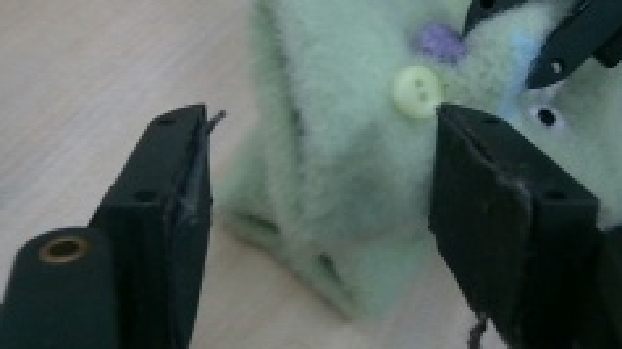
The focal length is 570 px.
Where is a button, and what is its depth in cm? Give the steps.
Pixel: (418, 87)
Edge pixels: (417, 66), (417, 116)
Size in the image = 116 - 66 = 50 px
Actual size ≈ 1.0 cm
Distance = focal length × actual size / size in the image = 570 × 1.0 / 50 = 11.4 cm
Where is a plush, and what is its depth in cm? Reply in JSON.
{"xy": [366, 59], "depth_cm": 11.5}
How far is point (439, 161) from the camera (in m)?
0.093
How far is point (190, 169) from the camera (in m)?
0.086
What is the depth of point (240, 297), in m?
0.144
